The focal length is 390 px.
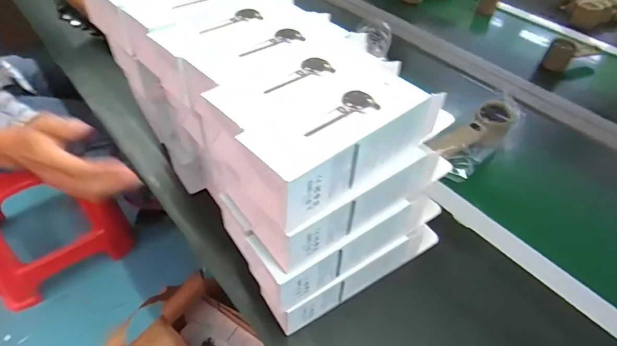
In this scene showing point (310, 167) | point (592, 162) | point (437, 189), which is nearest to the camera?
point (310, 167)

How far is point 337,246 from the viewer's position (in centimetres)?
36.3

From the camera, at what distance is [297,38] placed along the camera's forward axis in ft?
1.291

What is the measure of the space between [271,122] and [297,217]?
75 mm

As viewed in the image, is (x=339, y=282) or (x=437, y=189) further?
(x=437, y=189)

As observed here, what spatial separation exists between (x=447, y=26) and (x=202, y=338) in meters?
1.135

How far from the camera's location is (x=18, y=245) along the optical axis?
4.629ft

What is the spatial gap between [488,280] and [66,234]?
1520mm

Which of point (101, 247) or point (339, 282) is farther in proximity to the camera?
point (101, 247)

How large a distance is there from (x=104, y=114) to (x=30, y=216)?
984mm

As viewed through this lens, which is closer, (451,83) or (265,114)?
(265,114)

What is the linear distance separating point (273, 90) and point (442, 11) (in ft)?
3.298

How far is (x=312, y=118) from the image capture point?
30.7 centimetres

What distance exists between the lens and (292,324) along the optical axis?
0.412 meters

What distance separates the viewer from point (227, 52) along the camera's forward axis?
0.363 meters

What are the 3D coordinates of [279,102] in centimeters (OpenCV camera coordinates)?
(-2.4, -5.7, 31.7)

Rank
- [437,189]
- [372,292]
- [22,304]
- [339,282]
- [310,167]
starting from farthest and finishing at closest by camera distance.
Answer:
[22,304] > [437,189] > [372,292] > [339,282] > [310,167]

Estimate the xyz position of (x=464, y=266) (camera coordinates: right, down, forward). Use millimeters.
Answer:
(212, 126, 530)

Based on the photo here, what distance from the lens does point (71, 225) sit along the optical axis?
4.906 ft

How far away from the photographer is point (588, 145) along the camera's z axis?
1.047 metres

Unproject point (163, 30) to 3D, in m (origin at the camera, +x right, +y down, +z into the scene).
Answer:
(-0.144, -0.142, 0.388)

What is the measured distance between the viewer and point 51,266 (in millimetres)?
1148

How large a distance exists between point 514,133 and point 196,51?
1.210 meters
